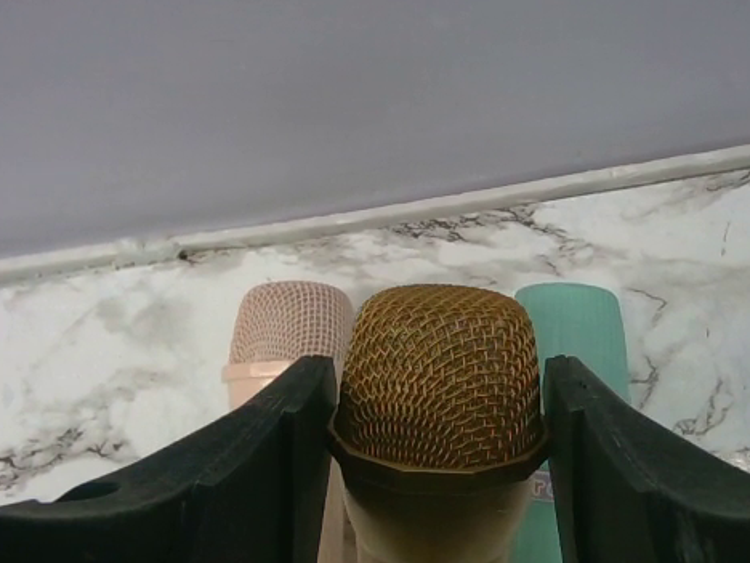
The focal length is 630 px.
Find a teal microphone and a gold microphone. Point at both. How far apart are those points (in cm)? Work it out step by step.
Teal microphone: pixel (577, 318), depth ≈ 20.3 cm
Gold microphone: pixel (438, 435), depth ≈ 12.6 cm
Offset in the image plane ≈ 4.6 cm
Depth offset = 20.3 - 12.6 = 7.7 cm
Distance = sqrt(offset in the image plane^2 + depth offset^2) = sqrt(4.6^2 + 7.7^2) = 9.0 cm
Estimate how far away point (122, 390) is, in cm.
25.5
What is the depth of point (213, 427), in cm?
9.9
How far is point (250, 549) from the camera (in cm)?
8.9
